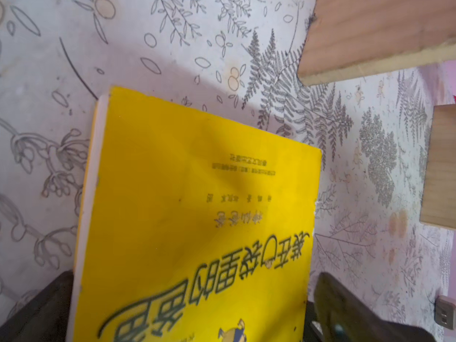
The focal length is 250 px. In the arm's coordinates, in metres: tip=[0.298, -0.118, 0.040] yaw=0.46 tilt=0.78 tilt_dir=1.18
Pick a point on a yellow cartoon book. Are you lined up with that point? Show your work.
Yellow cartoon book: pixel (194, 246)
Spot straight below the gripper: (189, 283)
Gap right in the picture ≈ 0.002 m
Gap up in the picture ≈ 0.013 m
Picture right, in the arm's axes = (cos(yaw), sin(yaw)) = (cos(0.46), sin(0.46)) = (0.896, 0.444)
Picture up, in the arm's axes = (-sin(yaw), cos(yaw)) = (-0.444, 0.896)
Move = gap right × picture right + gap up × picture up = 0.002 × (0.896, 0.444) + 0.013 × (-0.444, 0.896) = (-0.004, 0.013) m
Target = tip + move = (0.298, -0.118) + (-0.004, 0.013) = (0.294, -0.105) m
Length of the move = √((-0.004)² + 0.013²) = 0.014 m
Lined up (within 0.02 m)? 0.014 < 0.02, so yes
